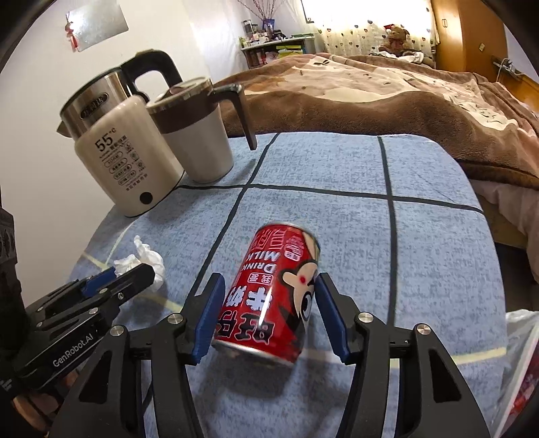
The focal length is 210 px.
The Euclidean distance from the red milk-drink can near <264, 314> to the tissue near <150, 257> measures 12.3cm.
The red milk-drink can has a width of 4.5cm.
Of the two, the tissue and the brown blanket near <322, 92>, the one nearest the camera is the tissue.
By my estimate, the red milk-drink can is 9.3cm from the camera.
